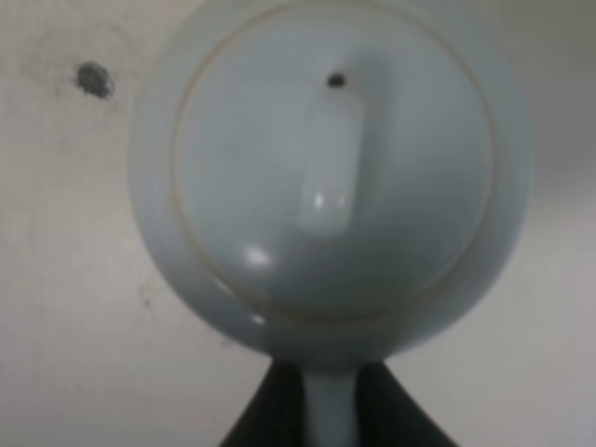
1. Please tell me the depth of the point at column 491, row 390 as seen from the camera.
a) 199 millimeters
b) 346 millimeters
a) 199 millimeters
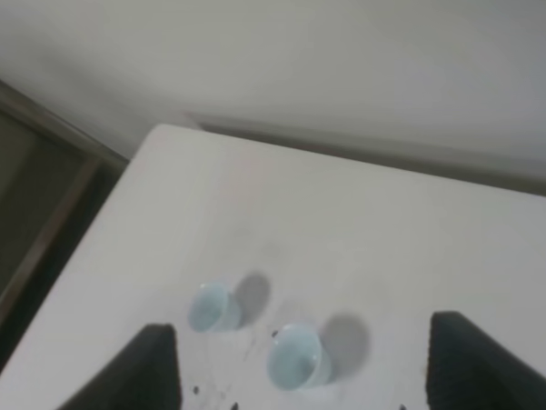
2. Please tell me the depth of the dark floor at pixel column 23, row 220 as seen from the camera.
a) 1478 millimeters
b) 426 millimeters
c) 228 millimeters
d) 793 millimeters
a) 1478 millimeters
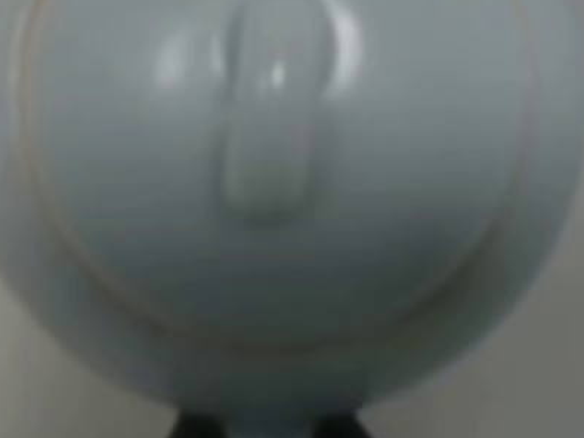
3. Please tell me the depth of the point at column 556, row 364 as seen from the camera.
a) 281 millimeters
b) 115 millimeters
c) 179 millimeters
a) 281 millimeters
